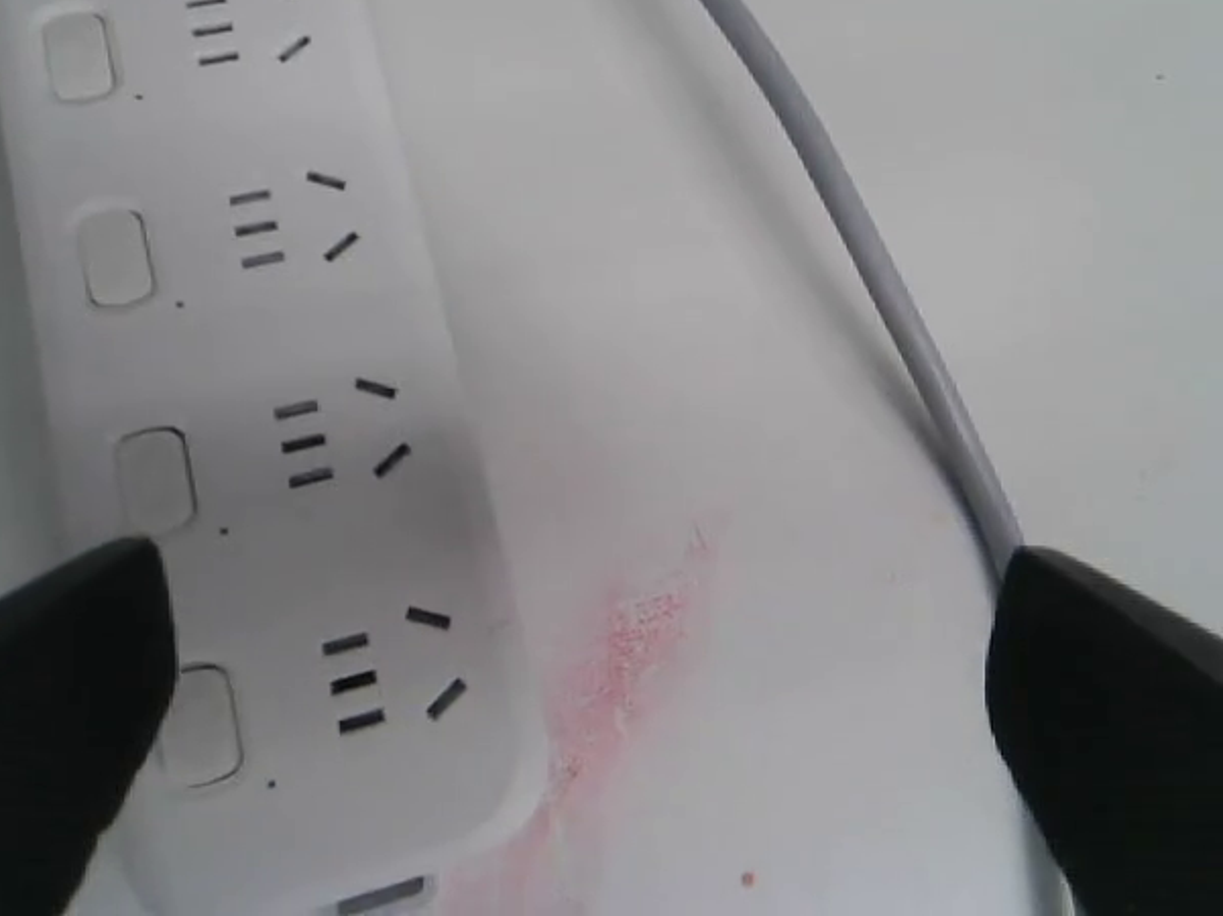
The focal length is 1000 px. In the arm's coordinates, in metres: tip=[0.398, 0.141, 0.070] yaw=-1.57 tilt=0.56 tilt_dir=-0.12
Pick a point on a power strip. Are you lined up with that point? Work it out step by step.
Power strip: at (257, 406)
Going straight down, the gripper lands at: (538, 635)
Error right in the picture: about -0.052 m
Error up in the picture: about 0.040 m
Picture right, in the arm's axes = (cos(yaw), sin(yaw)) = (cos(-1.57), sin(-1.57)) = (0.001, -1.000)
Picture up, in the arm's axes = (-sin(yaw), cos(yaw)) = (1.000, 0.001)
Move = error right * picture right + error up * picture up = -0.052 * (0.001, -1.000) + 0.040 * (1.000, 0.001) = (0.040, 0.052) m
New position = tip + move = (0.398, 0.141) + (0.040, 0.052) = (0.438, 0.193) m
Distance to move = sqrt(0.040^2 + 0.052^2) = 0.066 m
Lined up (within 0.02 m)? 0.066 >= 0.02, so no
